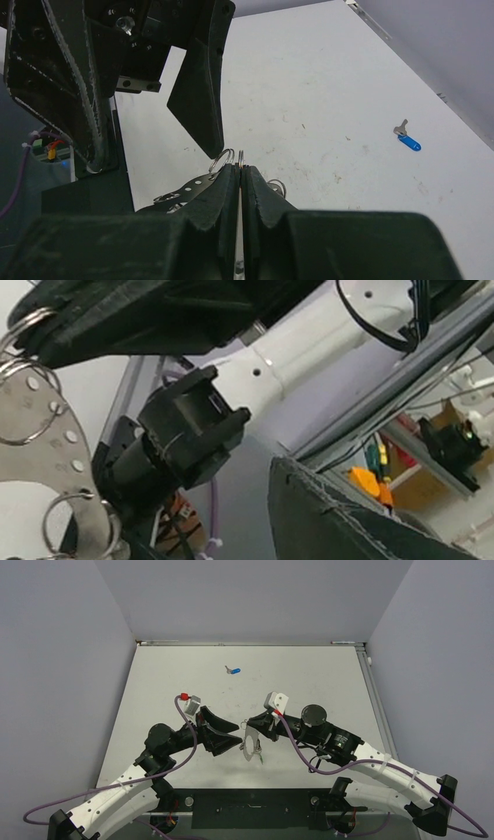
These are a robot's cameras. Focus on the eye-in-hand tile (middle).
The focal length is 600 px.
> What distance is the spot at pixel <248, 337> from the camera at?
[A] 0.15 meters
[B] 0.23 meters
B
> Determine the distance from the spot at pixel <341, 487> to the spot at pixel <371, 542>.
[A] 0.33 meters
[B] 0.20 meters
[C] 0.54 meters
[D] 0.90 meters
D
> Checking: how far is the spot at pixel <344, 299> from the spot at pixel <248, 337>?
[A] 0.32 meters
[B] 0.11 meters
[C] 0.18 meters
A
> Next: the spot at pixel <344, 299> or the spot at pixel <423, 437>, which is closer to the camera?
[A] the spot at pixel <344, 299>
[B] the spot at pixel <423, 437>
A
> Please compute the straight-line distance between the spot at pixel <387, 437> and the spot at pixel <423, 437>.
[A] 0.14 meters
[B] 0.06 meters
A
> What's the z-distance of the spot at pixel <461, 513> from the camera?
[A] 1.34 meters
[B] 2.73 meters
B
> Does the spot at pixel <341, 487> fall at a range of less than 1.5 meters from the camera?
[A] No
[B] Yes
B
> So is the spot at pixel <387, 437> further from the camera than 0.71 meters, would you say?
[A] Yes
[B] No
A
